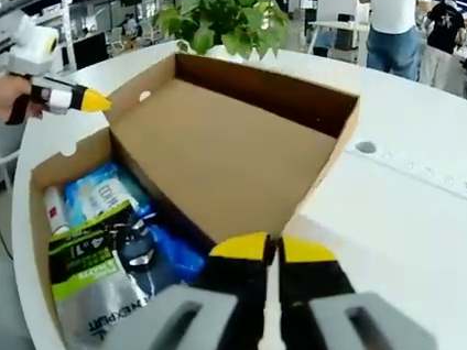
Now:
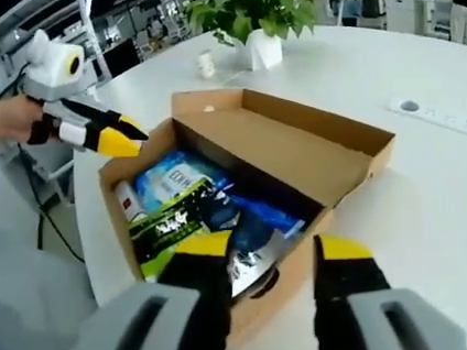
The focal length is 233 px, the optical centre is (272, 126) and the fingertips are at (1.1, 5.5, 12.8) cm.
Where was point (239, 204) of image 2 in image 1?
[155, 239]
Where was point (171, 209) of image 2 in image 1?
[90, 229]
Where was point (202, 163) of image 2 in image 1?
[132, 182]
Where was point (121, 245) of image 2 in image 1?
[36, 260]
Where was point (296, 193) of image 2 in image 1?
[208, 241]
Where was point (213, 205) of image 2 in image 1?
[129, 234]
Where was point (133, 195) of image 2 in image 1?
[61, 204]
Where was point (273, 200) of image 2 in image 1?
[192, 242]
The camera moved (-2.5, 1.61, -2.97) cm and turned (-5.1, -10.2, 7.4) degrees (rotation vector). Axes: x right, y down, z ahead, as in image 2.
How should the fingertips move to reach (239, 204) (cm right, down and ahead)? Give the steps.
Same point in image 1: (155, 239)
Lens distortion: too large to triangulate
Depth by eye ≈ 22.1 cm
Right of the camera ≈ -3.3 cm
Down from the camera ≈ 7.7 cm
Offset = (right, down, depth) - fingertips = (-3.3, 7.7, 22.1) - (1.1, 5.5, 12.8) = (-4.4, 2.2, 9.3) cm
Between the fingers? no
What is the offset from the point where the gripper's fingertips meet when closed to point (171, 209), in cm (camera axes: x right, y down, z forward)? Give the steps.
Same point in image 1: (90, 229)
Lens distortion: too large to triangulate
Depth by eye ≈ 23.4 cm
Right of the camera ≈ -11.5 cm
Down from the camera ≈ 9.4 cm
Offset = (right, down, depth) - fingertips = (-11.5, 9.4, 23.4) - (1.1, 5.5, 12.8) = (-12.6, 3.9, 10.6) cm
Between the fingers? no
